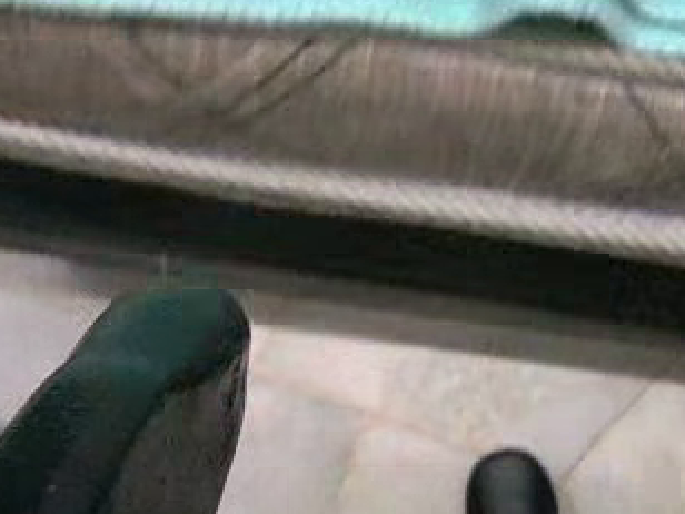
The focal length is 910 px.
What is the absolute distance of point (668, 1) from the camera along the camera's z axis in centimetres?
23.5

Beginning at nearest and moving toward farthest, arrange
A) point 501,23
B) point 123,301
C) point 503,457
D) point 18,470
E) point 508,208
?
point 18,470
point 123,301
point 501,23
point 508,208
point 503,457

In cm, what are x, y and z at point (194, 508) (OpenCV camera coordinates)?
(-1.4, 2.4, 8.7)

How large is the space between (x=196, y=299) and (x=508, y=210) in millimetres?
220

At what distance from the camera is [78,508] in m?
0.065

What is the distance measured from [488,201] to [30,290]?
501mm

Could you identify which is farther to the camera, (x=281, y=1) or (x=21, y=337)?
(x=21, y=337)

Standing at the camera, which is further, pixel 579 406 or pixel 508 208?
pixel 579 406

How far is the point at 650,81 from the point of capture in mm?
247

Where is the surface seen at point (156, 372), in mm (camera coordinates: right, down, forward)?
(-16, 10, 80)

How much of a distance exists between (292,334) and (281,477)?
107 millimetres

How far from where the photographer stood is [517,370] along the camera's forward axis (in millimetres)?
661

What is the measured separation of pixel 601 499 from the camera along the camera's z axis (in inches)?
25.41

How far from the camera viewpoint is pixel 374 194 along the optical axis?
12.40 inches

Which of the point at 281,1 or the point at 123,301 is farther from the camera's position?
the point at 281,1

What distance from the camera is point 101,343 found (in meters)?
0.085

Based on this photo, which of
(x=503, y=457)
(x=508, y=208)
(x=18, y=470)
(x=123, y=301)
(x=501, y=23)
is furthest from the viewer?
(x=503, y=457)

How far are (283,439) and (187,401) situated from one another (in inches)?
24.11

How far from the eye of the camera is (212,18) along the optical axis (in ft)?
0.858

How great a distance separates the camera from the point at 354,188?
0.315 meters

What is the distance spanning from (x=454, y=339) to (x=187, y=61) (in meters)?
0.431

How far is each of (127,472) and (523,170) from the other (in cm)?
23.2

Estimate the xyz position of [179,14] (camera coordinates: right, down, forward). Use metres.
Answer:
(-0.044, -0.067, 0.259)
